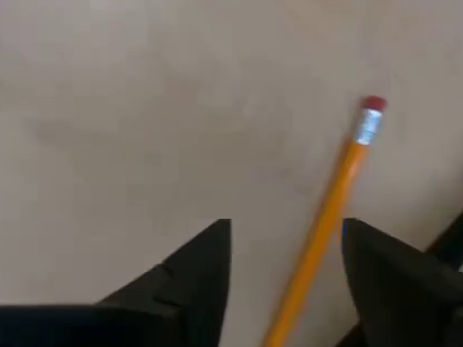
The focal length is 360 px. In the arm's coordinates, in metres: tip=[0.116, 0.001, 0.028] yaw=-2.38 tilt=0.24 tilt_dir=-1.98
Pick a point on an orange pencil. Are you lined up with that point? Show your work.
Orange pencil: pixel (322, 237)
Going straight down, the gripper lands at: (257, 193)
Gap right in the image ≈ 0.029 m
Gap up in the image ≈ -0.022 m
Image right, in the arm's axes = (cos(yaw), sin(yaw)) = (cos(-2.38), sin(-2.38)) = (-0.724, -0.690)
Image up, in the arm's axes = (-sin(yaw), cos(yaw)) = (0.690, -0.724)
Move = gap right × image right + gap up × image up = 0.029 × (-0.724, -0.690) + (-0.022) × (0.690, -0.724) = (-0.036, -0.004) m
New position = tip + move = (0.116, 0.001) + (-0.036, -0.004) = (0.080, -0.003) m
Distance to move = √((-0.036)² + (-0.004)²) = 0.036 m
Lined up (within 0.02 m)? 0.036 ≥ 0.02, so no
